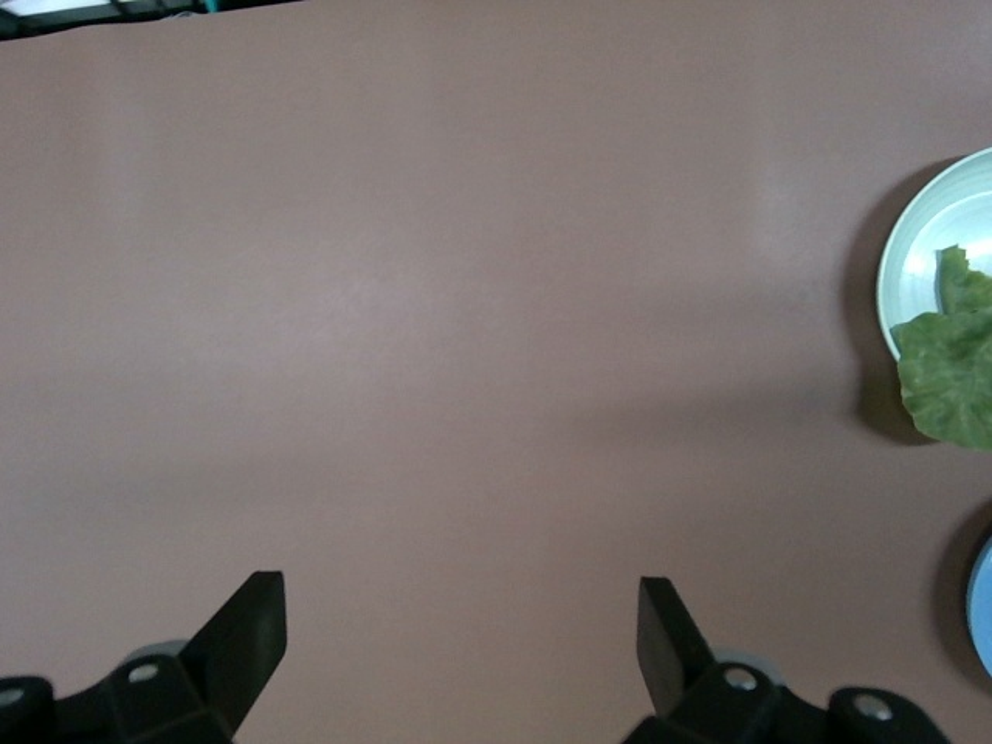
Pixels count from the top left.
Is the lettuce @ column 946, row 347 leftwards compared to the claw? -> No.
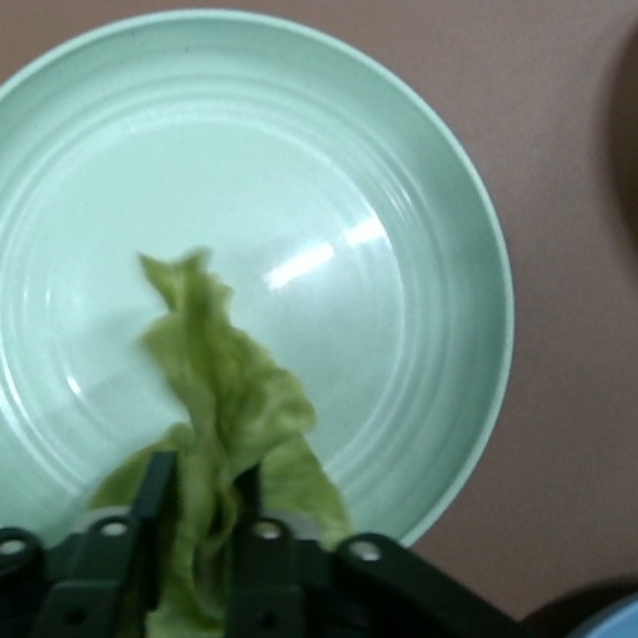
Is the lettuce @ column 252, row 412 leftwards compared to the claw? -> No.
